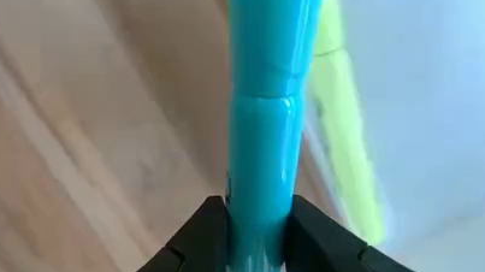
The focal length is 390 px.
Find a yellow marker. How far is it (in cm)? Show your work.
Location: (347, 134)
Opposite edges: (317, 123), (361, 114)
Span in pixels = √((361 − 317)² + (123 − 114)²) = 45 px
Actual span ≈ 2.2 cm
Depth = focal length × actual span ÷ span in pixels = 390 × 2.2 ÷ 45 = 19.1 cm
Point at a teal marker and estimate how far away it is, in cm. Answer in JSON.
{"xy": [267, 110], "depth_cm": 7.8}
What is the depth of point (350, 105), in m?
0.184
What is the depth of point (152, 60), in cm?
16.7
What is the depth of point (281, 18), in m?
0.071
